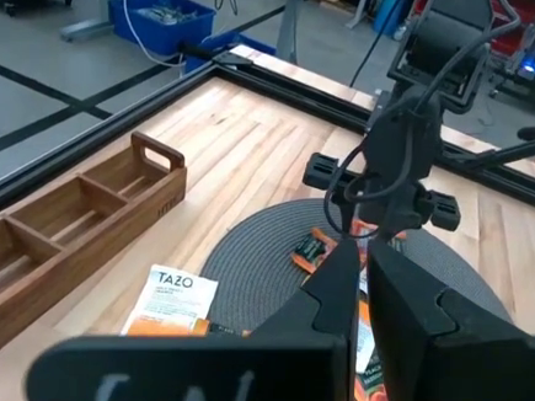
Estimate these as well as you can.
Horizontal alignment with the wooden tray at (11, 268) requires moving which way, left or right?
left
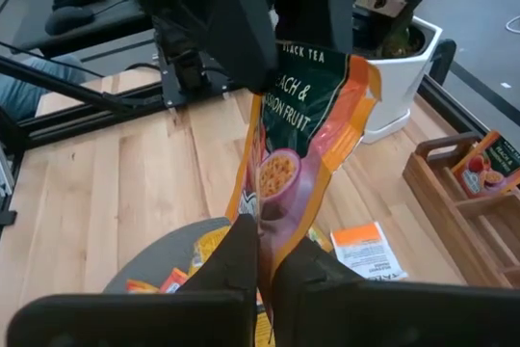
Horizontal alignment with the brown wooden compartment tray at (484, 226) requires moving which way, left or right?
right
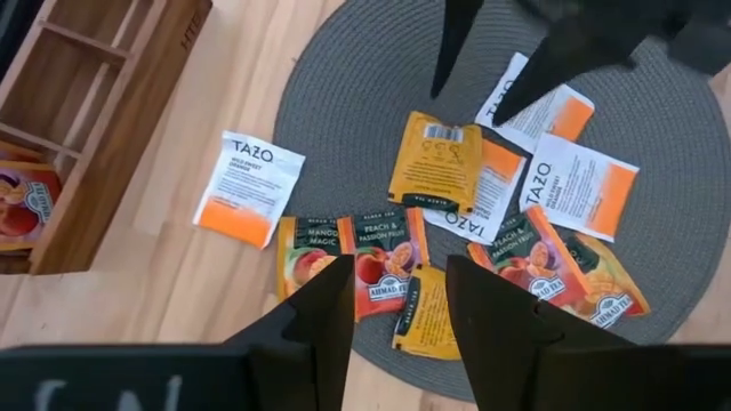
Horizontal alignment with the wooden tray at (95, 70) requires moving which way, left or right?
left
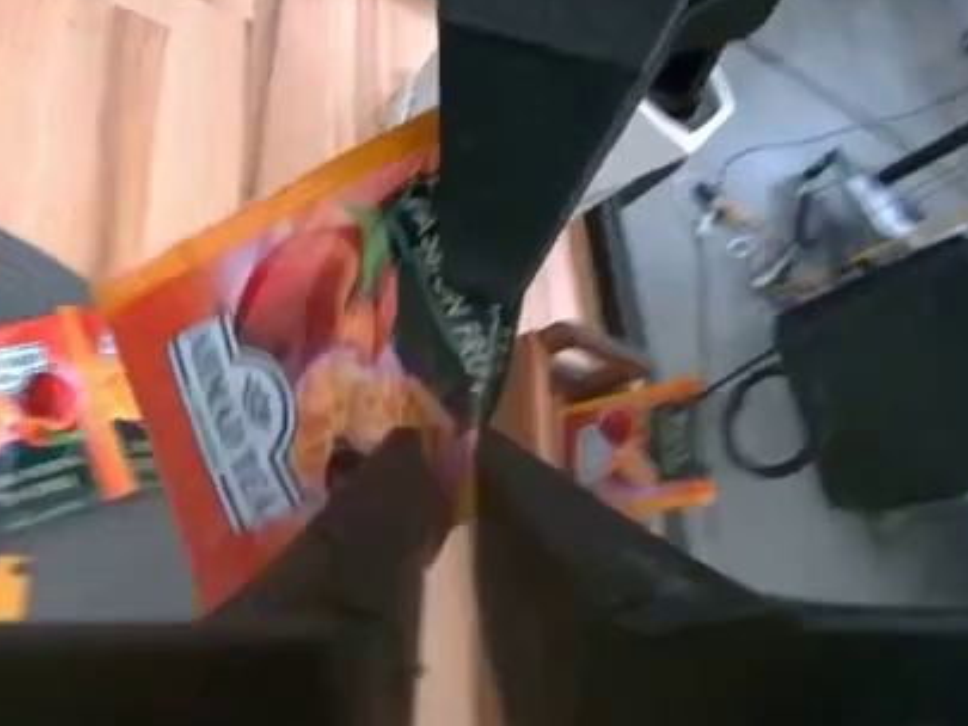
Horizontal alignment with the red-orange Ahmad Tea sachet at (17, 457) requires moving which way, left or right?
left
